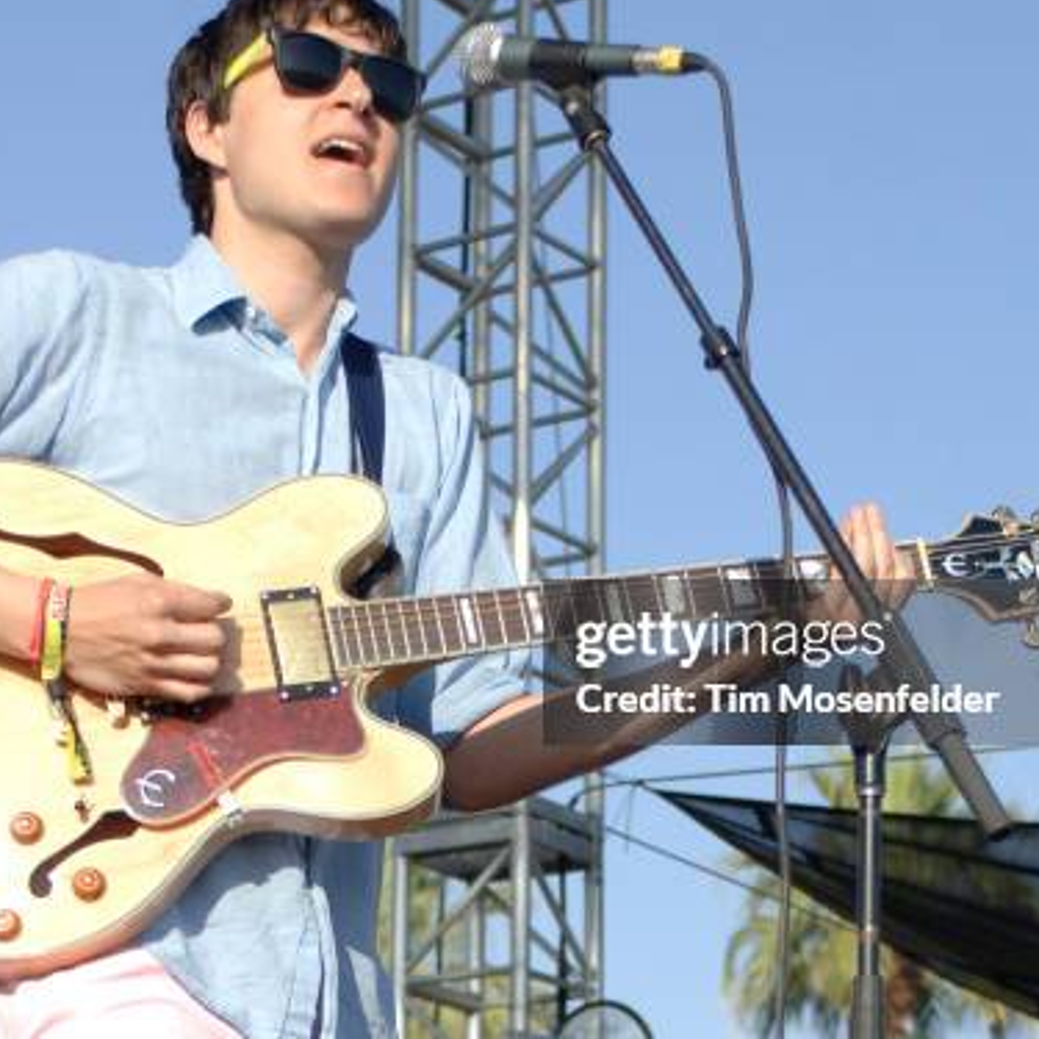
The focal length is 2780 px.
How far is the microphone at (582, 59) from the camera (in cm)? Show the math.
Edge pixels: (455, 54), (706, 59)
True span across the view ≈ 37.9 cm
Span in the image = √((706 − 455)² + (59 − 54)²) = 251 px
Distance = focal length × true span ÷ span in the image = 2780 × 37.9 ÷ 251 = 419.8 cm
